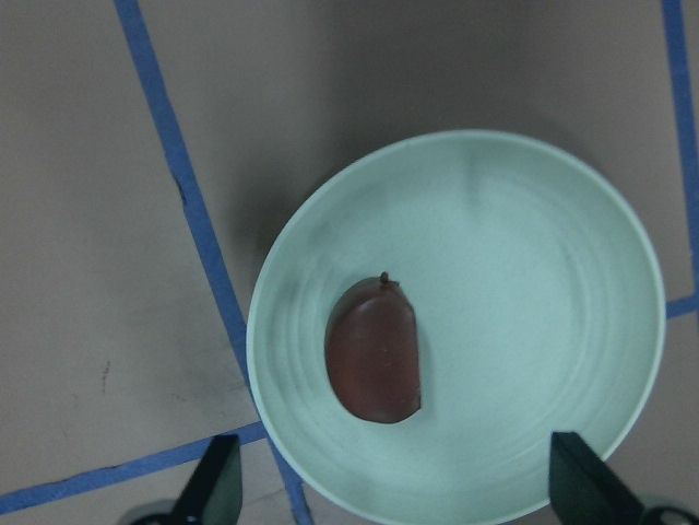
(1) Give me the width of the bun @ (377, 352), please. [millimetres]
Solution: Measured across, the bun @ (377, 352) comes to 41 mm.
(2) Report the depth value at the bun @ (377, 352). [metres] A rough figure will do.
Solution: The estimated depth of the bun @ (377, 352) from the camera is 0.21 m.
